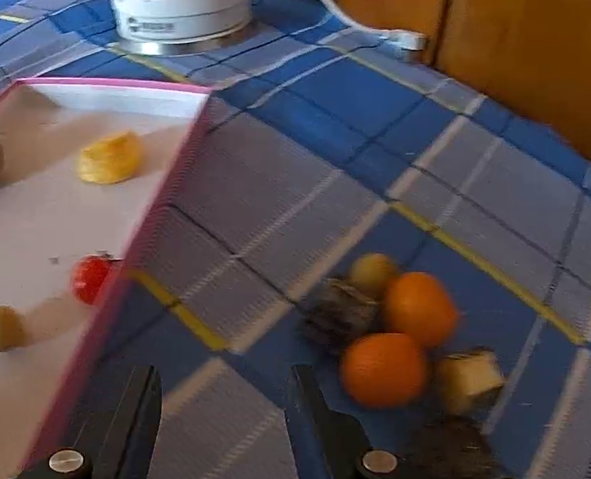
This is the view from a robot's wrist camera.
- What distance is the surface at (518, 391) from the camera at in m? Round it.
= 0.23
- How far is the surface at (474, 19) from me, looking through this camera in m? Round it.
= 0.41
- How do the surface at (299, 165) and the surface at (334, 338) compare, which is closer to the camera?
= surface at (334, 338)
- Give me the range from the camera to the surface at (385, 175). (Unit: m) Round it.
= 0.32
